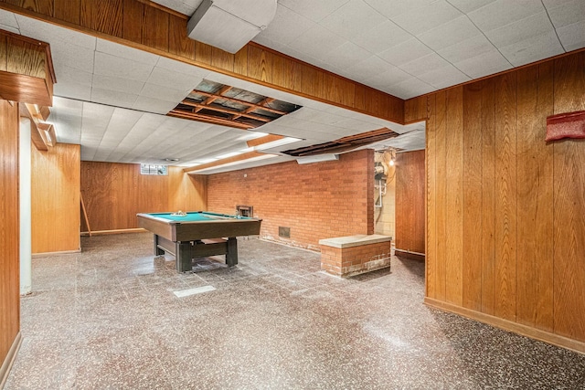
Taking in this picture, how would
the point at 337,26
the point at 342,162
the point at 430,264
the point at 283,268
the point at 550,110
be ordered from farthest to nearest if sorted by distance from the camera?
the point at 342,162
the point at 283,268
the point at 430,264
the point at 550,110
the point at 337,26

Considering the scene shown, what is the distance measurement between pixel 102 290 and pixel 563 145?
5.46 meters

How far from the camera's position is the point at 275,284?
421cm

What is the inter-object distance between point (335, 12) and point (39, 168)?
23.9 ft

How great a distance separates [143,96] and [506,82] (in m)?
3.59

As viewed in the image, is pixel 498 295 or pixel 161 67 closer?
pixel 161 67

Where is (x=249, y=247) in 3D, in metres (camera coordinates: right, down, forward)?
(-1.14, 1.37, 7.39)

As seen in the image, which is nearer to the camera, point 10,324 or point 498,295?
point 10,324

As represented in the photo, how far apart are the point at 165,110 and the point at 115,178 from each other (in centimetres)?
822

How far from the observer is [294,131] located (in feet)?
13.7

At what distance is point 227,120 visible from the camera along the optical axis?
386cm

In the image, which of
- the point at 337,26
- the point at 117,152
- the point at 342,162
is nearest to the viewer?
the point at 337,26

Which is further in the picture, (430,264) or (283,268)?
(283,268)

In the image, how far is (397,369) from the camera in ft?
6.96

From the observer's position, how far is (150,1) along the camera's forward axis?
5.99ft

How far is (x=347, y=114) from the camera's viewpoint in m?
3.32

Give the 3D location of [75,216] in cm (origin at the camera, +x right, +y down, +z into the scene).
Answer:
(-502, 49, 647)

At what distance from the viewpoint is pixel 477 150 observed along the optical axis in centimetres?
300

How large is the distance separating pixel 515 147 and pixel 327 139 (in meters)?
2.59

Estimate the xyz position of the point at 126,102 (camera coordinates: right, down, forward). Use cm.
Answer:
(-172, -96, 290)

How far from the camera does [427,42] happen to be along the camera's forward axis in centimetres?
225

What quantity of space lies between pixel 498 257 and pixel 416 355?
4.58ft

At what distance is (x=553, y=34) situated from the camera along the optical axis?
2137mm
